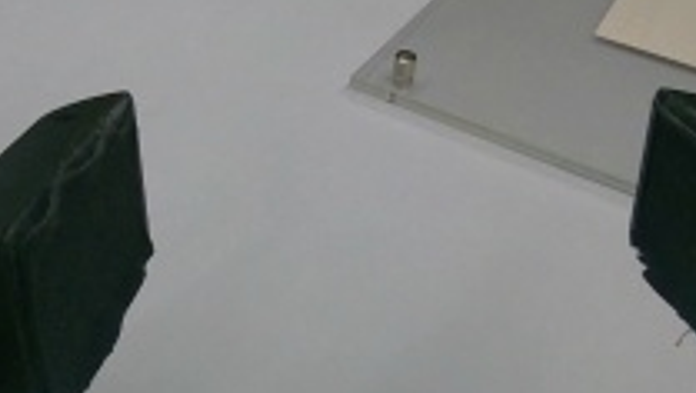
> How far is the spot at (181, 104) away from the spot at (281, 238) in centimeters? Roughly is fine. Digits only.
7
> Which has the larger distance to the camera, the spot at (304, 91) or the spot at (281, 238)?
spot at (304, 91)
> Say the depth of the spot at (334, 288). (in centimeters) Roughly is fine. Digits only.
20
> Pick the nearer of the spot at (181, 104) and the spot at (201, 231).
spot at (201, 231)
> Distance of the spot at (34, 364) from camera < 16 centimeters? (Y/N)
Y
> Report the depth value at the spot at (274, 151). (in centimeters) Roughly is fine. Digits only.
24
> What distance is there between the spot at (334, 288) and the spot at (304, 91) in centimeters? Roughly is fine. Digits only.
9
